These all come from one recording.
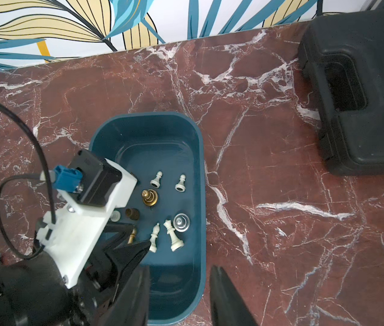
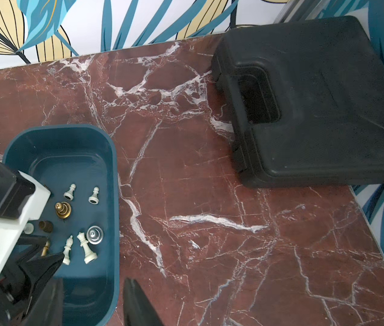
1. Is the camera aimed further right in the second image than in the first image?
yes
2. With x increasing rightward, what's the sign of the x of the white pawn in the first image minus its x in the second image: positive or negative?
positive
